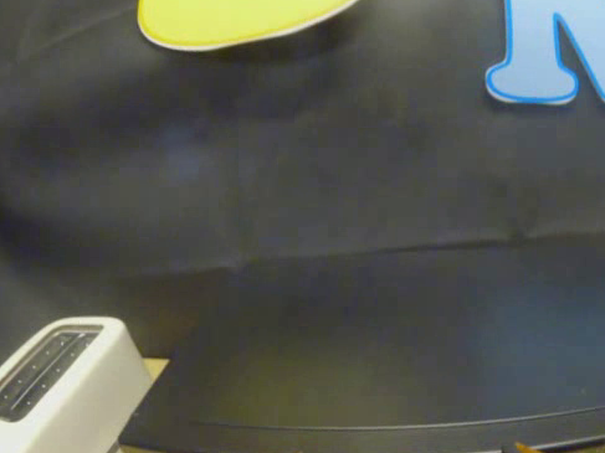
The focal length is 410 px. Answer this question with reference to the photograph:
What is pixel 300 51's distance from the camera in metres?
0.397

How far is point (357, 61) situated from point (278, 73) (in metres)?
0.084

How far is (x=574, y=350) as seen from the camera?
0.164 meters

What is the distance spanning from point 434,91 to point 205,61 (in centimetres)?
25.6

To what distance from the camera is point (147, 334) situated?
551 mm

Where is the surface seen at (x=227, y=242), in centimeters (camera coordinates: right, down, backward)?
(-9.1, 2.0, -47.6)

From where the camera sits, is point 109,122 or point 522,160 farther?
point 109,122

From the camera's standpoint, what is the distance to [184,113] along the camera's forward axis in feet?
1.433

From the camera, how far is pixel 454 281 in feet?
0.899

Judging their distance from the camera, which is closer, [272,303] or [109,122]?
[272,303]

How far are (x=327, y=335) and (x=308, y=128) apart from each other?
275 millimetres

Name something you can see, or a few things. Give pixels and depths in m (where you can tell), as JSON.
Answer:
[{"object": "white toaster", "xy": [51, 412]}, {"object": "electric oven", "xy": [446, 365], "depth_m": 0.178}]

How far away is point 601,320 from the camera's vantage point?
0.184m

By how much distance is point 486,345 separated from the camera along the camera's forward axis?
0.613 ft

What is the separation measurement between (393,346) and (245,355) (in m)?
0.085

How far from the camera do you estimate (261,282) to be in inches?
12.75

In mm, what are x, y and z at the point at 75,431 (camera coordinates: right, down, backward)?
(-193, 165, -237)

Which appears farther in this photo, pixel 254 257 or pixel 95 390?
pixel 254 257
